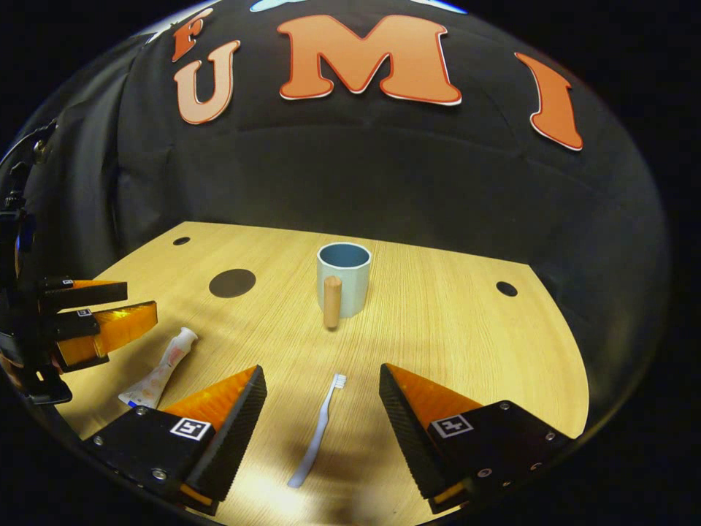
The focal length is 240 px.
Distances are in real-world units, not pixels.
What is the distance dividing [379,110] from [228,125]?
0.389m

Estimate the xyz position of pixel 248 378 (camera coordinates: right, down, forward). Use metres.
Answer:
(-0.059, 0.079, 0.115)

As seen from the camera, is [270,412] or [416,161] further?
[416,161]

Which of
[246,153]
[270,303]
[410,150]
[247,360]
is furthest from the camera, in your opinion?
[246,153]

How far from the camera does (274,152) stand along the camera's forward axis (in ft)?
1.619

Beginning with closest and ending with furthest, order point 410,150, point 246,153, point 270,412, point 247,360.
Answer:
point 270,412 → point 247,360 → point 410,150 → point 246,153

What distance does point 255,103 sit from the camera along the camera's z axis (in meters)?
0.400

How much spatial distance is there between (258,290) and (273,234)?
27.6 centimetres

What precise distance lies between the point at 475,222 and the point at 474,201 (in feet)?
0.201

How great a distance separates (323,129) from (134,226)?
0.676 meters

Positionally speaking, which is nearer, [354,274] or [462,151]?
[354,274]

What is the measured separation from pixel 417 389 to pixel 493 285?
41.5 cm

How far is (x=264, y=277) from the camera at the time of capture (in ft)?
1.392

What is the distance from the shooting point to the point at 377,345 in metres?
0.292

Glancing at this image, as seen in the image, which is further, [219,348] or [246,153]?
[246,153]

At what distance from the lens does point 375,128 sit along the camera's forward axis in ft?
1.331

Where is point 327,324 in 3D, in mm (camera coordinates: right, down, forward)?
(-30, 95, 306)

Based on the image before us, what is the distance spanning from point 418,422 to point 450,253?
52.6 centimetres

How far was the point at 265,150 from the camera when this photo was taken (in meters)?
0.493

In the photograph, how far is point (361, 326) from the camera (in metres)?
0.325

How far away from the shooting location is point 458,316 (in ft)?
1.137

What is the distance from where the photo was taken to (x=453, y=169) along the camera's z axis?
42.6 centimetres

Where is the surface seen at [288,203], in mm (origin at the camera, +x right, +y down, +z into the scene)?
(-162, -182, 590)
